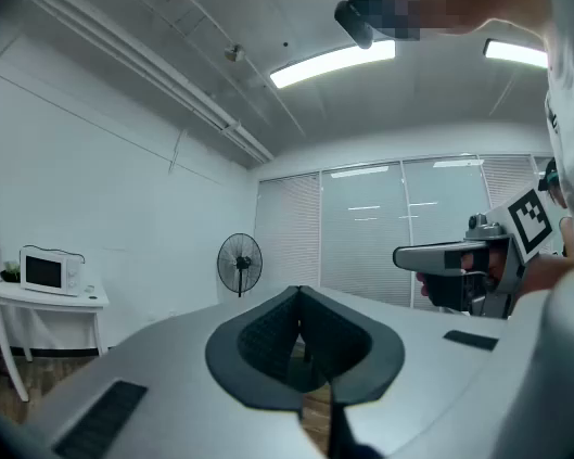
Between the standing fan at pixel x=241, y=263 and pixel x=231, y=199, how far is it?
Answer:
Somewhere around 1.10 m.
I'm wondering how far pixel x=220, y=190 is from pixel x=260, y=60.
Answer:
My estimate is 2.03 m.
Estimate the camera's range to the standing fan at pixel x=241, y=263.
Answer:
Depth: 2.29 m.
How much distance separates the camera from pixel x=300, y=279?
Answer:
Roughly 2.29 m from the viewpoint.
How far away from the viewer does pixel x=231, y=199 sit?
Answer:
About 2.69 m.
How far does the camera sit from pixel x=220, y=190?
Answer:
The depth is 2.49 m.
